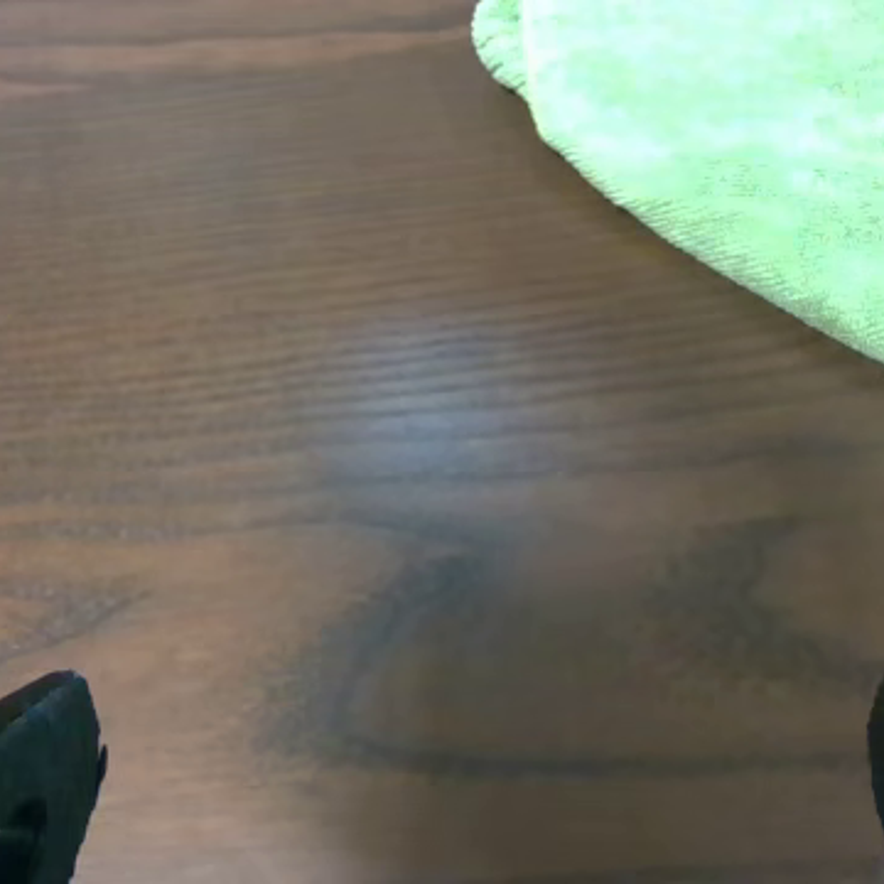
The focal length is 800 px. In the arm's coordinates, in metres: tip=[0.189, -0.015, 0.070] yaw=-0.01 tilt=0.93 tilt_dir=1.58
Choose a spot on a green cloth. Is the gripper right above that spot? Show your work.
Green cloth: at (872, 200)
Spot straight below the gripper: (479, 794)
Offset right in the picture ≈ 0.108 m
Offset up in the picture ≈ 0.148 m
Picture right, in the arm's axes = (cos(yaw), sin(yaw)) = (cos(-0.01), sin(-0.01)) = (1.000, -0.010)
Picture up, in the arm's axes = (-sin(yaw), cos(yaw)) = (0.010, 1.000)
Move = offset right * picture right + offset up * picture up = 0.108 * (1.000, -0.010) + 0.148 * (0.010, 1.000) = (0.109, 0.147) m
New position = tip + move = (0.189, -0.015) + (0.109, 0.147) = (0.298, 0.132) m
Distance to move = sqrt(0.109^2 + 0.147^2) = 0.183 m
Lined up (within 0.02 m)? 0.183 >= 0.02, so no
